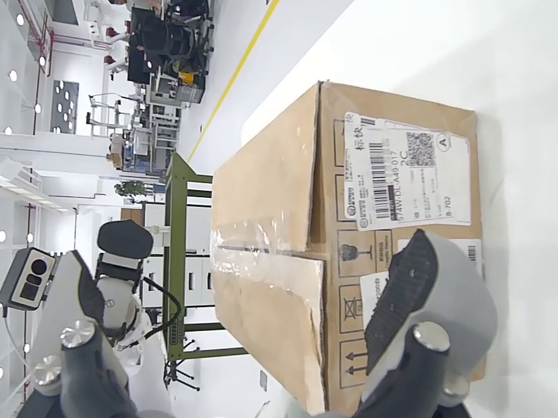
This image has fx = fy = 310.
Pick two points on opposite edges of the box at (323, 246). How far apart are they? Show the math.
Actual span ≈ 31.7 cm
Opposite edges: (240, 342), (447, 106)
Span in pixels = sqrt((447 - 240)^2 + (342 - 106)^2) = 314 px
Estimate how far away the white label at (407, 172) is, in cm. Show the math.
Actual span ≈ 7.6 cm
Opposite edges: (407, 126), (407, 225)
Span in pixels = 225 - 126 = 99 px
Distance = focal length * actual span / span in pixels = 310 * 7.6 / 99 = 23.8 cm
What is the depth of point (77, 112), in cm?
575.8
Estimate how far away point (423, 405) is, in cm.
5.8
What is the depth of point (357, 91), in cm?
21.4
